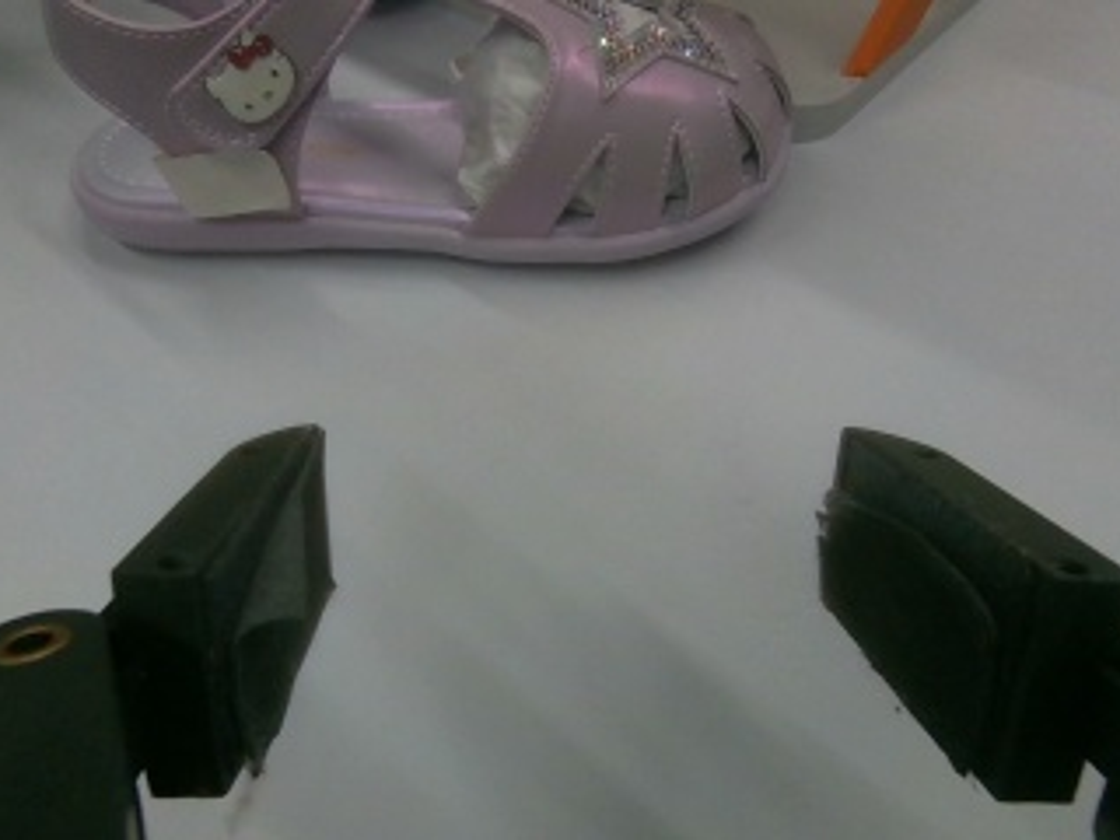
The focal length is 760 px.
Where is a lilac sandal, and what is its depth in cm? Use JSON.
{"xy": [243, 166], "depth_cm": 16.0}
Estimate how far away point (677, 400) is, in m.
0.162
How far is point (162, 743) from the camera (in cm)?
6.6
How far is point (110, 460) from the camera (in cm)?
14.9
